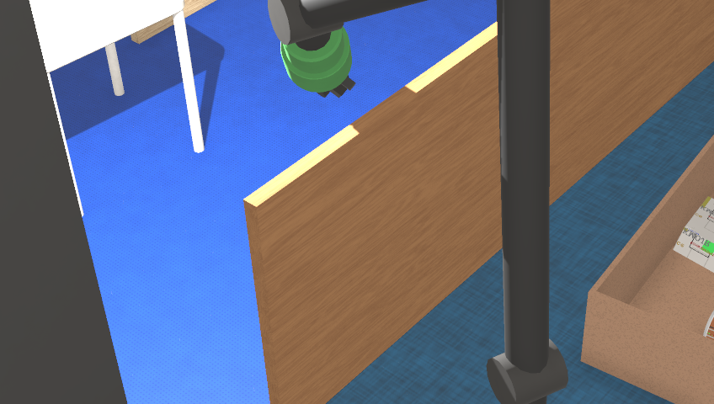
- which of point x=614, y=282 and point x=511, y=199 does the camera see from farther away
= point x=614, y=282
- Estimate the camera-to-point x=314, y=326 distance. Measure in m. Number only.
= 1.49
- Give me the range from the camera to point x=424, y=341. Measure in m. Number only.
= 1.57
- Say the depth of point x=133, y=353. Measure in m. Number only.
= 2.69
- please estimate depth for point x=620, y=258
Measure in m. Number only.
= 1.50
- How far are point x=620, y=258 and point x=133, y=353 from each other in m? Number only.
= 1.47
